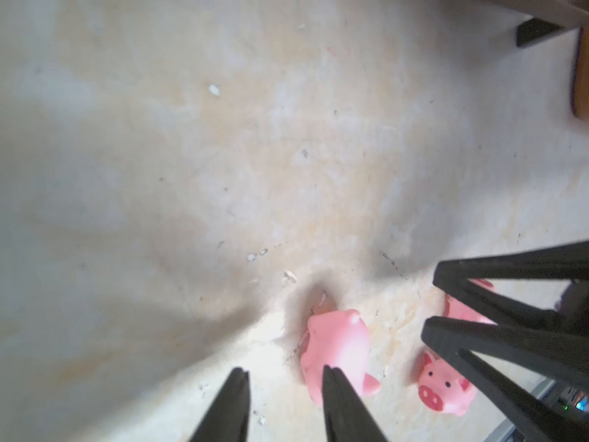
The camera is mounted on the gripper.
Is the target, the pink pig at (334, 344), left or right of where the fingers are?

Right

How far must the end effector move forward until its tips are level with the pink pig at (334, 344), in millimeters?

14 millimeters

